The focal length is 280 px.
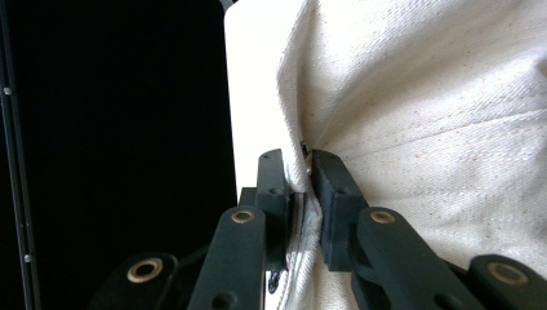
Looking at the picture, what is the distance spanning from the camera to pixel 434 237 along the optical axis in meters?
0.186

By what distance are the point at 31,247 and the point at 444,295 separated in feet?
3.806

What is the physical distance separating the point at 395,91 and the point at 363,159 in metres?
0.048

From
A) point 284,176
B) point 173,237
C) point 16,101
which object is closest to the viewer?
point 284,176

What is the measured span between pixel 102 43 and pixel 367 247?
1137 millimetres

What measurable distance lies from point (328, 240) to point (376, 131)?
0.389 feet

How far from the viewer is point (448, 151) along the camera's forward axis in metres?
0.180

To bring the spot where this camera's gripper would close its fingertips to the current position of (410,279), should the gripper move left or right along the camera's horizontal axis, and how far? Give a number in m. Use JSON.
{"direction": "right", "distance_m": 0.018}

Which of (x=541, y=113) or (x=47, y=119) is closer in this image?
(x=541, y=113)

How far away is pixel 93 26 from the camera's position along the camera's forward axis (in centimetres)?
93.2

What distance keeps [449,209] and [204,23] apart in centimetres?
119.3

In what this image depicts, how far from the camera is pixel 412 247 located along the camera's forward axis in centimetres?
6.4

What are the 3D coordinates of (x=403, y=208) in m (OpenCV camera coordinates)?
(0.088, 0.036, 0.188)

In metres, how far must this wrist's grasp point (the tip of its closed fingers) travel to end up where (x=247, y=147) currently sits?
0.520

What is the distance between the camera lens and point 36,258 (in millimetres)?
875

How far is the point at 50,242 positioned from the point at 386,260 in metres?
1.138

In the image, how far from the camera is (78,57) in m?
0.907

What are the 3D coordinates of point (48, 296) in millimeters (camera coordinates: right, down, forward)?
(-722, 455, 895)

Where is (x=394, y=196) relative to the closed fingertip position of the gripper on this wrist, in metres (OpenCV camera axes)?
(0.073, 0.022, 0.076)

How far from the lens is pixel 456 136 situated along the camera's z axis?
17.9 centimetres

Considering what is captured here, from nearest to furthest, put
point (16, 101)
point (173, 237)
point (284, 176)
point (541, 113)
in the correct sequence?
point (284, 176), point (541, 113), point (16, 101), point (173, 237)

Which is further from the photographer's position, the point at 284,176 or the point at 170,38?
the point at 170,38

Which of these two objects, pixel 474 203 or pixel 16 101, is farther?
pixel 16 101

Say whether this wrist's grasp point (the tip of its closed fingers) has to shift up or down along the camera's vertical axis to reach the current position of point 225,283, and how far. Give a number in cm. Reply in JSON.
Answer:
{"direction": "down", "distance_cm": 1.8}

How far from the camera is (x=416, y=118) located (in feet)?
0.591

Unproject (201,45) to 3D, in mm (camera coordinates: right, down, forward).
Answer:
(-289, -443, 1138)

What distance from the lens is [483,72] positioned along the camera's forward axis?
173 millimetres
